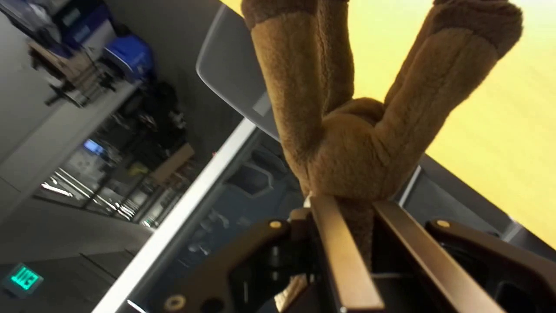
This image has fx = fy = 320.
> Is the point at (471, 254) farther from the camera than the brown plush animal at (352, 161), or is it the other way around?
The brown plush animal at (352, 161)
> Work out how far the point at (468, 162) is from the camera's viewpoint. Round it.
Around 0.8 m
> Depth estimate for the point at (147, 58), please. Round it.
Around 4.4 m
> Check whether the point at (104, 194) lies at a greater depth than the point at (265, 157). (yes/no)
Yes
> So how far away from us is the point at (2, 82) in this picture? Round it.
Around 4.0 m
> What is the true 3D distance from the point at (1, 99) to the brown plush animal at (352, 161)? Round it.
Around 5.4 m
